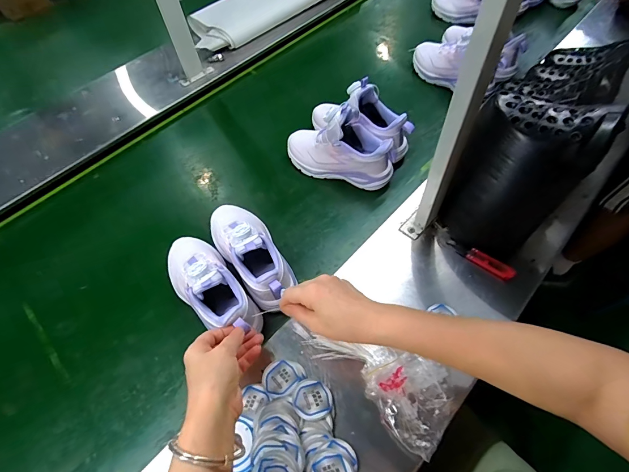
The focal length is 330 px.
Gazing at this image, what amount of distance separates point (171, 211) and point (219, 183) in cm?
10.6

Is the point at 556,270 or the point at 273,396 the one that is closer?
the point at 273,396

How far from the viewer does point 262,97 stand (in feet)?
2.593

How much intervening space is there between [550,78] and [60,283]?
3.079ft

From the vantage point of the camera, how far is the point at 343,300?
1.190 feet

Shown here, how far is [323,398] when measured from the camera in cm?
41.7

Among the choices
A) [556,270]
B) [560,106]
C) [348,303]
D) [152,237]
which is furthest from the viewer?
[556,270]

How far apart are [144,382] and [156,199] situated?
347 mm

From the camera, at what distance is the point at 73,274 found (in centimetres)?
59.2

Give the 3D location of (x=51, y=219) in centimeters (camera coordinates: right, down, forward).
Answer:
(-51.8, -3.3, 65.9)

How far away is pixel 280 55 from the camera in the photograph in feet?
3.026

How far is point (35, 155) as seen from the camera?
2.317 ft

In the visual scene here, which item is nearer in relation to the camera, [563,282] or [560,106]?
[560,106]

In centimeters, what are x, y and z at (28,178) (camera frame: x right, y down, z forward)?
(-57.9, -11.5, 67.5)

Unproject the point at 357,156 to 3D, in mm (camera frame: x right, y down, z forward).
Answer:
(75, -140, 589)

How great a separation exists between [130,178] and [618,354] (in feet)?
2.638

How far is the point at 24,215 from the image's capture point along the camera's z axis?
665 millimetres

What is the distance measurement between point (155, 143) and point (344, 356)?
624mm

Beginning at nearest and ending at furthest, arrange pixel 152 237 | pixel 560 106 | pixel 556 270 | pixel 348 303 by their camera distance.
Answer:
pixel 348 303, pixel 560 106, pixel 152 237, pixel 556 270

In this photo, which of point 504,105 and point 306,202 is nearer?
point 504,105

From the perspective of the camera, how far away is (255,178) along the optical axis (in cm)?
67.7

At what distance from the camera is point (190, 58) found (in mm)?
789

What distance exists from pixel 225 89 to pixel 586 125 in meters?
0.747
